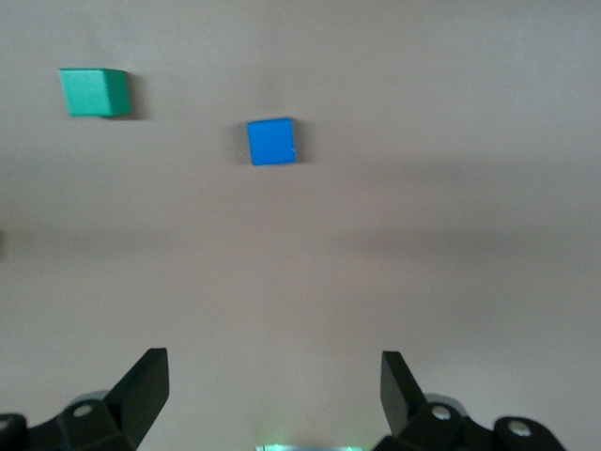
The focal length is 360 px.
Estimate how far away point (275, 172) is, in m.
0.472
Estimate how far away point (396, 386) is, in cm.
12.2
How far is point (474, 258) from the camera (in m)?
0.519
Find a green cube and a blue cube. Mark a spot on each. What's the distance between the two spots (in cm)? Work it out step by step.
Green cube: at (93, 91), depth ≈ 38.8 cm
Blue cube: at (270, 141), depth ≈ 41.3 cm
Offset in the image plane ≈ 19.6 cm
Depth offset = 41.3 - 38.8 = 2.5 cm
Total distance = √(offset in the image plane² + depth offset²) = √(19.6² + 2.5²) = 19.8 cm
